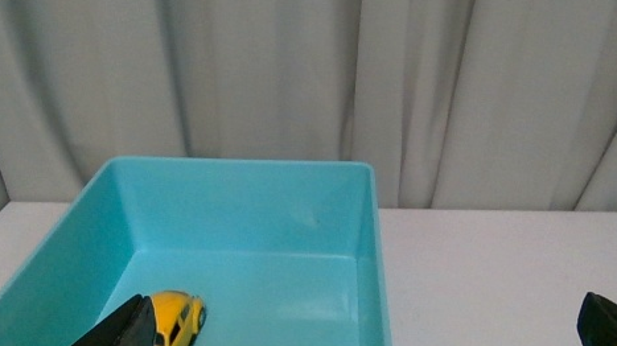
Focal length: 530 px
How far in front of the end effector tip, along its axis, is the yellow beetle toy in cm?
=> 18.6 cm
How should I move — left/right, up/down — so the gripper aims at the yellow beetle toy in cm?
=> 10.5 cm left and 20.6 cm down
